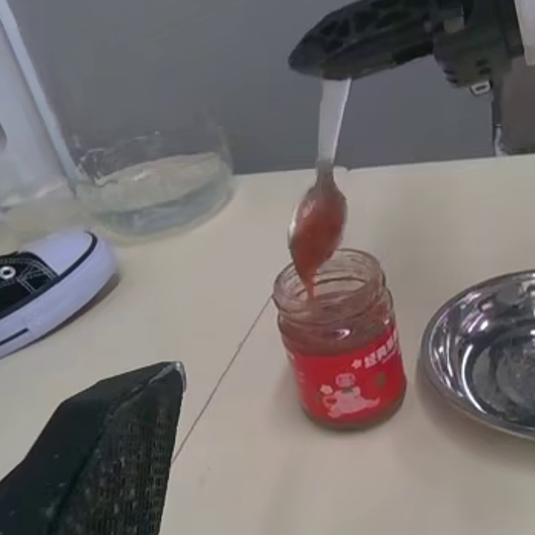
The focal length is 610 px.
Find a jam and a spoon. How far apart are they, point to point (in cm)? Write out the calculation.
Jam: at (338, 334), depth ≈ 27.7 cm
Spoon: at (315, 231), depth ≈ 27.7 cm
Gap in the image plane ≈ 4.8 cm
Depth gap = 27.7 − 27.7 = 0.0 cm
Distance = √(gap in the image plane² + depth gap²) = √(4.8² + 0.0²) = 4.8 cm
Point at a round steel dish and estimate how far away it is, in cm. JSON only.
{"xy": [517, 349], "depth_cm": 33.0}
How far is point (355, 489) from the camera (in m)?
0.28
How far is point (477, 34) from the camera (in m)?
0.24
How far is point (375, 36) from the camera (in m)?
0.24
